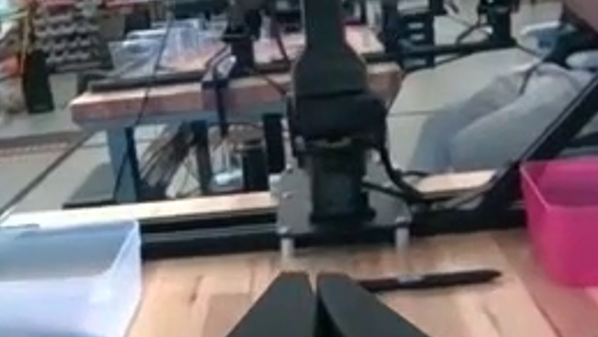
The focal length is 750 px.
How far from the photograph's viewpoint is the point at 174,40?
2235 mm

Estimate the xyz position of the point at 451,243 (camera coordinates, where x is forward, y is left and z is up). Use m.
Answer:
(0.696, -0.139, -0.069)

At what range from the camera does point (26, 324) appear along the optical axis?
0.550 meters

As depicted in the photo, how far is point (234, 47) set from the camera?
1954 mm

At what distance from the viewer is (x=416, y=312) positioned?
1.900 feet

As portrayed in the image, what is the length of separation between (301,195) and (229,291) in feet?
0.574

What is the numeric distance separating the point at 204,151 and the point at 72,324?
2.038 m

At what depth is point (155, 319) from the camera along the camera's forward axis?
607 millimetres

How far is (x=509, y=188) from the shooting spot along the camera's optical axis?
2.351 ft

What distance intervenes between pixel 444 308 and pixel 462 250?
0.114 metres

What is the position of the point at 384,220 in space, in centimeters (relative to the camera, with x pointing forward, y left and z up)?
(71.4, -7.9, -4.9)

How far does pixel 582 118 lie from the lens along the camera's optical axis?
2.311 ft

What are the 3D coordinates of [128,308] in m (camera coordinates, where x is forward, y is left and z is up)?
(0.590, 0.137, -0.112)

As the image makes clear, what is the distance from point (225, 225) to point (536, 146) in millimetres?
317

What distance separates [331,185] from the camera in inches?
28.50

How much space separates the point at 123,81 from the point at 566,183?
54.76 inches

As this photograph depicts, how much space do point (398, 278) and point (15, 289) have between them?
0.307m

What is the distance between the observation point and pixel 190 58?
2.000 meters
